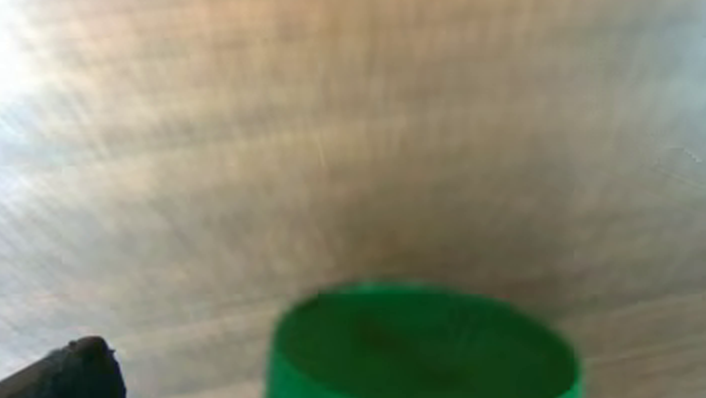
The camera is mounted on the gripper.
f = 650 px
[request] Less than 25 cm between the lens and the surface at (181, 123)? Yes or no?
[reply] yes
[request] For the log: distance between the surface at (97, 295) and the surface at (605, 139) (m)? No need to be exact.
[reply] 0.13 m
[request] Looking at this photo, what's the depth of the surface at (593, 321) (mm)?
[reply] 176 mm
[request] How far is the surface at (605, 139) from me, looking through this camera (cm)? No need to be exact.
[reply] 16 cm
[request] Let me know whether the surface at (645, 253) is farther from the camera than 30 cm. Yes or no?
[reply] no
